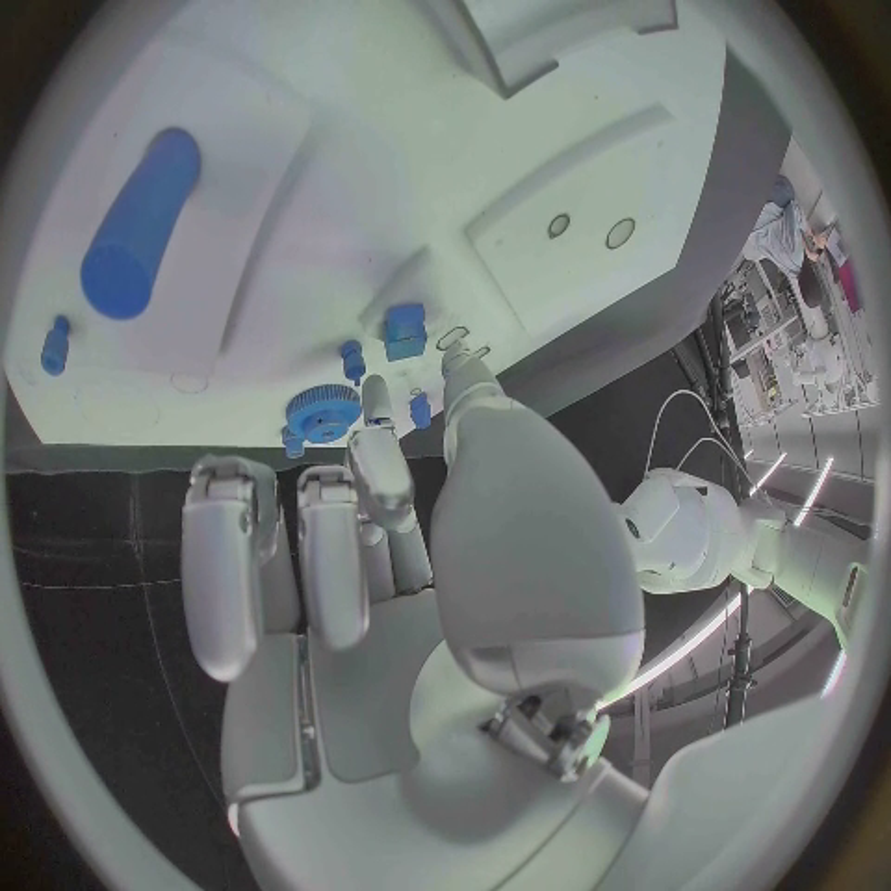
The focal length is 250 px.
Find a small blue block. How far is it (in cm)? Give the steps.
Location: (403, 325)
Opposite edges: (385, 333), (426, 333)
Span in the image = 426 - 385 = 41 px
Real span ≈ 2.1 cm
Distance = focal length × real span / span in the image = 250 × 2.1 / 41 = 12.8 cm
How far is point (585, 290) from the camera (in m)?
0.153
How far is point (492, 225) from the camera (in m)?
0.092
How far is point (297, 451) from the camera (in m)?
0.195
